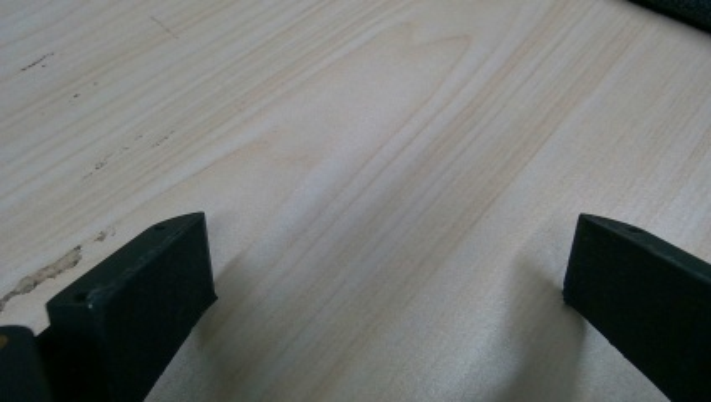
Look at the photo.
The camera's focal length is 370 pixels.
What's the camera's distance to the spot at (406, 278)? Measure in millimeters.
The depth is 100 mm.
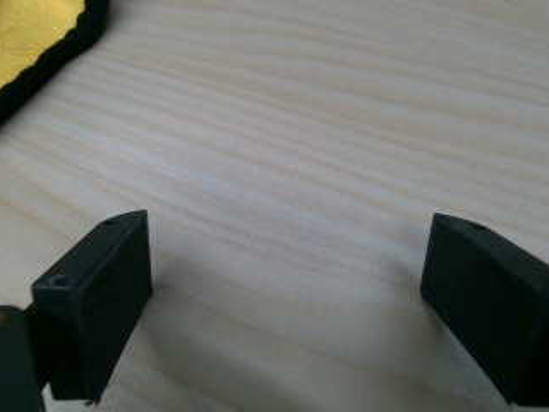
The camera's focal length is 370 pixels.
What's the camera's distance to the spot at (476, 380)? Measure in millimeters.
The depth is 97 mm.
